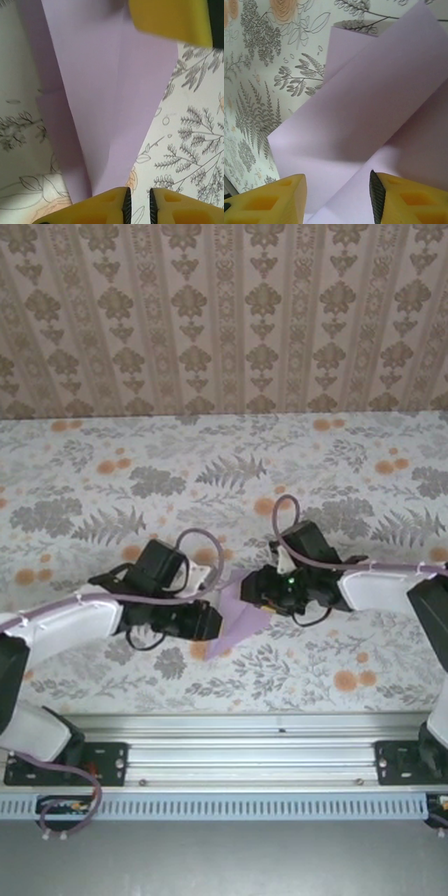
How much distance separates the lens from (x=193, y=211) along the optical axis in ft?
0.219

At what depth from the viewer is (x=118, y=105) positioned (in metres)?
0.140

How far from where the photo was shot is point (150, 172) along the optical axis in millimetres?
154

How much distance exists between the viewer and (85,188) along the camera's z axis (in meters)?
0.132

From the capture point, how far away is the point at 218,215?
6.2cm

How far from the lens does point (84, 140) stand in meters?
0.130

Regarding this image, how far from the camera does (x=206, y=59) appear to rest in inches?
6.93

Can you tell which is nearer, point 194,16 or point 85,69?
point 194,16

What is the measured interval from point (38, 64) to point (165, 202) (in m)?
0.090

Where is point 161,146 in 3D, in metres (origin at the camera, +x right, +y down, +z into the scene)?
(0.036, 0.025, 0.158)

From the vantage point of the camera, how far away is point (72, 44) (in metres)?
0.123

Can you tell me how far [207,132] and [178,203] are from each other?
0.413 ft

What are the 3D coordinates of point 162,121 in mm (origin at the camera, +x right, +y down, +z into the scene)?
(37, 7, 157)

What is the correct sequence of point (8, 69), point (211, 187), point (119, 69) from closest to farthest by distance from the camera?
point (8, 69) → point (119, 69) → point (211, 187)

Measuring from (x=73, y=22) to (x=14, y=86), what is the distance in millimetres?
45

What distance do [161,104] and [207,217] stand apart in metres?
0.099

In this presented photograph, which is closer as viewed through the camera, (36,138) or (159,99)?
(36,138)

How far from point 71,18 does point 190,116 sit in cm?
11.1

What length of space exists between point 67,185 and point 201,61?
13.5cm

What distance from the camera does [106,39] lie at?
132 millimetres

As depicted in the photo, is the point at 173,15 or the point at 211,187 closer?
the point at 173,15

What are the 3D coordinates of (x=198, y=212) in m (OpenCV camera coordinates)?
(0.027, 0.032, 0.067)

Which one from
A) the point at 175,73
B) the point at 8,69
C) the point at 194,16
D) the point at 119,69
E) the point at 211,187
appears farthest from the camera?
the point at 211,187
